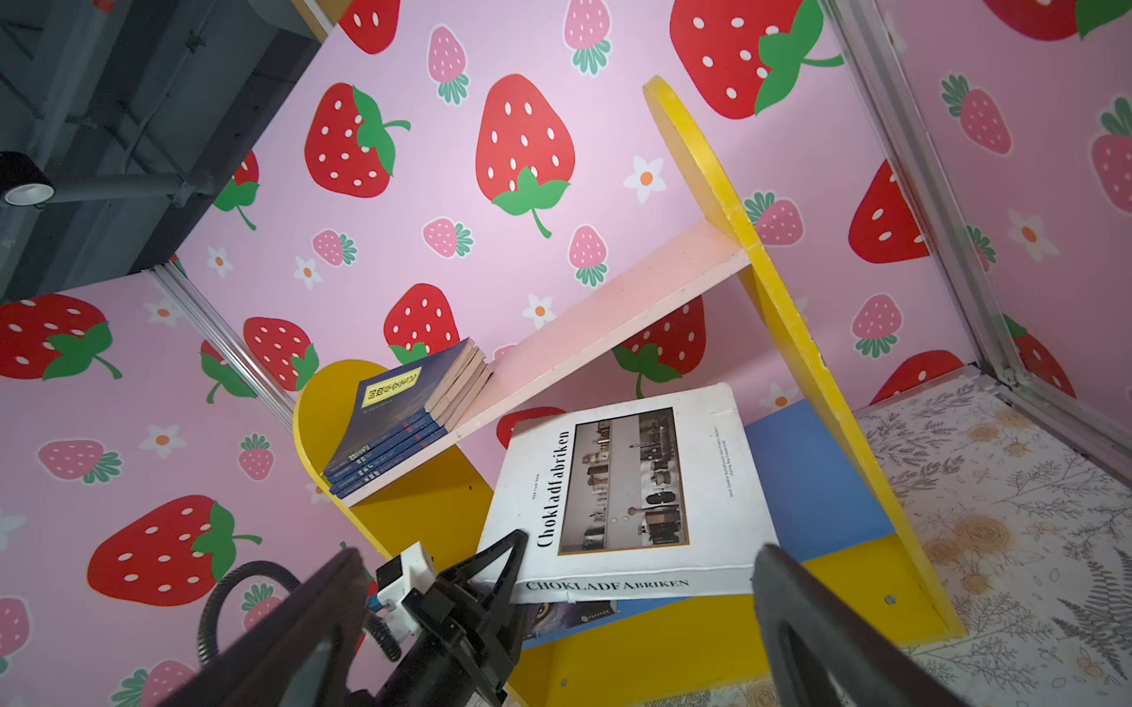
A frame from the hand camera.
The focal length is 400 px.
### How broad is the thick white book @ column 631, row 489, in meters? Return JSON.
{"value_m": 0.255}

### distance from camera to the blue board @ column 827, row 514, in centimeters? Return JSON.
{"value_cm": 37.5}

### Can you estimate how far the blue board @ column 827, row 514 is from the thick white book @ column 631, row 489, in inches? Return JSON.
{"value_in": 7.6}

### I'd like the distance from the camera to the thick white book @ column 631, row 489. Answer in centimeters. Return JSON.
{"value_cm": 35.7}

